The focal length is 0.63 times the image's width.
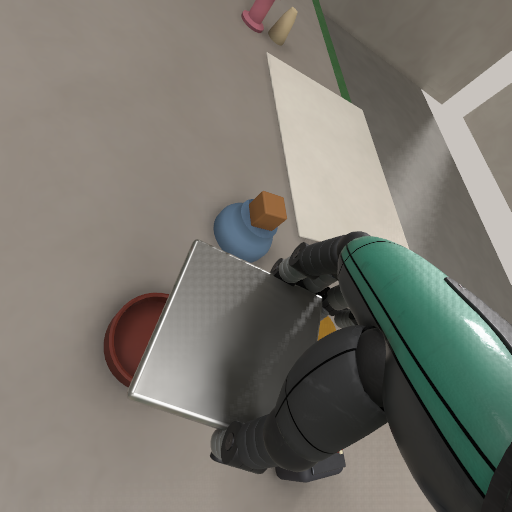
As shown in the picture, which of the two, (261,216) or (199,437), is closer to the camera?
(199,437)

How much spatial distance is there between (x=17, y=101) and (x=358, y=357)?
0.528 m

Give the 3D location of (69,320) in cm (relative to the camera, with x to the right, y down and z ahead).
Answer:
(-20.2, 7.0, 35.8)

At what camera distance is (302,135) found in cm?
78.5

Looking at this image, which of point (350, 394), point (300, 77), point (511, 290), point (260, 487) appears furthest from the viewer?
point (511, 290)

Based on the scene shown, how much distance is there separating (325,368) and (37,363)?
33.8 centimetres

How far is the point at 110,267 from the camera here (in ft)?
1.335

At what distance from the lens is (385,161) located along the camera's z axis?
3.154 meters

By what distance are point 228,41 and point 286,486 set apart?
2.908ft

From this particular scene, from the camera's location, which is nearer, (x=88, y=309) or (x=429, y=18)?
(x=88, y=309)

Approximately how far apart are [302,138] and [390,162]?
278.1 cm

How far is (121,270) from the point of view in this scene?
0.413 m

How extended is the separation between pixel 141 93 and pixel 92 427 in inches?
19.69

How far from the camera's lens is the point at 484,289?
3205 millimetres

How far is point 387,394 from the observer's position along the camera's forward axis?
0.082m

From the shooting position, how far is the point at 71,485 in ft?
0.997

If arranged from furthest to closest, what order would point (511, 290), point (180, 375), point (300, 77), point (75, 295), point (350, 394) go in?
point (511, 290)
point (300, 77)
point (75, 295)
point (180, 375)
point (350, 394)

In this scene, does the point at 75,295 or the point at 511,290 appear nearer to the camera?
the point at 75,295

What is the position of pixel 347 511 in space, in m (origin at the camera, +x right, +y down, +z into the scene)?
(0.124, 0.346, 0.449)

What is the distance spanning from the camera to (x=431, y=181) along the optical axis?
362.6 centimetres

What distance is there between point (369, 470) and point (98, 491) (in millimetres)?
382

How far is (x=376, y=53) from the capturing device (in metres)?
4.463

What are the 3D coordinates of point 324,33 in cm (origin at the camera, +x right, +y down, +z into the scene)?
(24.3, -79.1, 117.8)
